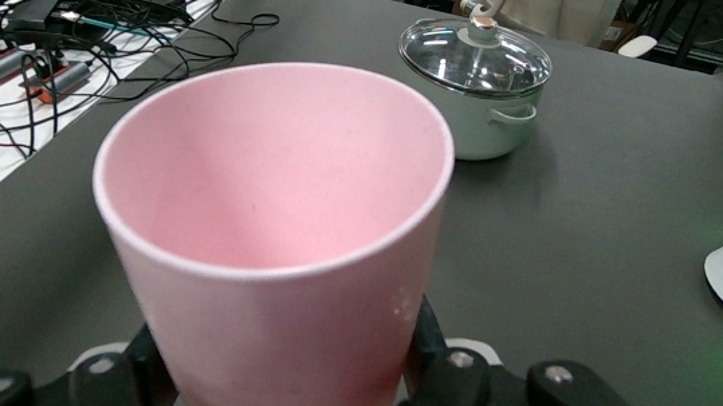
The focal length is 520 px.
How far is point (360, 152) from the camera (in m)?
0.132
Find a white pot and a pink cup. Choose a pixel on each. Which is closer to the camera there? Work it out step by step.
White pot: at (482, 71), depth: about 75.8 cm
Pink cup: at (270, 194), depth: about 14.7 cm
Compare the depths: 14.7 < 75.8
Answer: pink cup
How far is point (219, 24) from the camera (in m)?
1.093
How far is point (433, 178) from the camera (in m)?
0.106
